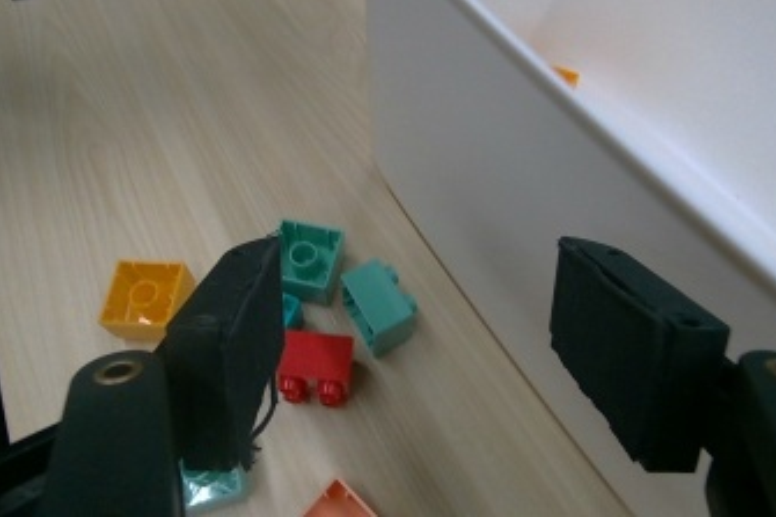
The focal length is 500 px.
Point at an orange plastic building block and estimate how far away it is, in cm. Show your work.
Pixel: (151, 288)
Opposite edges: (134, 339), (160, 262)
Size in pixels = √((160 − 134)² + (339 − 262)²) = 81 px
True size ≈ 3.6 cm
Distance = focal length × true size ÷ size in pixels = 500 × 3.6 ÷ 81 = 22.2 cm
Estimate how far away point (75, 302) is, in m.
0.247
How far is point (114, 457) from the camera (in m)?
0.052
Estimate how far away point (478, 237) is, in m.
0.195
